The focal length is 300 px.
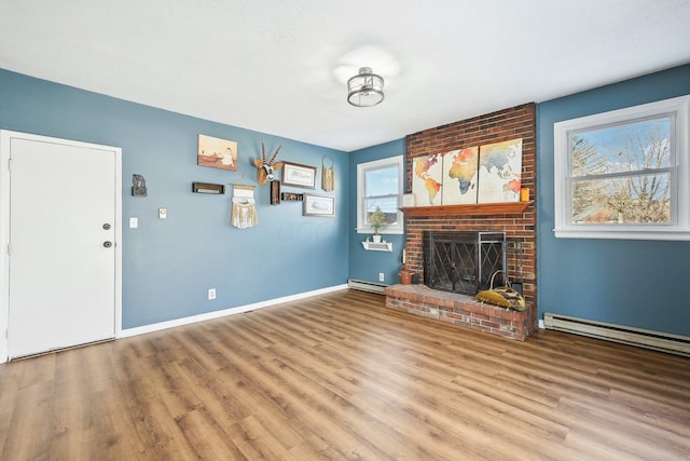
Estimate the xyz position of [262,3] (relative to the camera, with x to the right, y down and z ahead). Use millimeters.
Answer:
(-513, -1410, 1840)

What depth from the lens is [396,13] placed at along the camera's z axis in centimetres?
192

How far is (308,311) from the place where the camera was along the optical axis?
13.3 ft

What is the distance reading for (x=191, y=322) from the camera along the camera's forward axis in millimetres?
3611

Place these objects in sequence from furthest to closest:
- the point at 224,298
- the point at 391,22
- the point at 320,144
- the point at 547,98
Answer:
the point at 320,144, the point at 224,298, the point at 547,98, the point at 391,22

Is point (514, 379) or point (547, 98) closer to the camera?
point (514, 379)

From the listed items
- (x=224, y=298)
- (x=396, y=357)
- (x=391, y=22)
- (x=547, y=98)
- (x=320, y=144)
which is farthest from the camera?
(x=320, y=144)

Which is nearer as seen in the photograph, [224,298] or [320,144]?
[224,298]

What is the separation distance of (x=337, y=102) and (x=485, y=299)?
9.04 ft

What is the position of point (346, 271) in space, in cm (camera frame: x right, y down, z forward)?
(3, 77, 554)

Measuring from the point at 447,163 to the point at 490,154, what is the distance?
0.55 metres

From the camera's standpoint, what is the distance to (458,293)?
3854mm

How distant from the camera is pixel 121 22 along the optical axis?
6.59 feet

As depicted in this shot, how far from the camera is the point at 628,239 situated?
112 inches

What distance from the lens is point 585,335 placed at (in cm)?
305

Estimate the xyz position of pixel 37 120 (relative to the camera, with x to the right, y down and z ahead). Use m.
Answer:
(-2.84, -1.01, 2.72)

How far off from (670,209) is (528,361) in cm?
189

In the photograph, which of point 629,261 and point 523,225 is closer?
point 629,261

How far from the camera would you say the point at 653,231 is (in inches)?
107

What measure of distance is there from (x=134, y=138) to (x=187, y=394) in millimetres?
2729

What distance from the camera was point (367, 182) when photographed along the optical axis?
533 centimetres

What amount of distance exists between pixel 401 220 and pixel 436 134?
4.57ft

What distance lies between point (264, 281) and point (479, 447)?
3403 mm
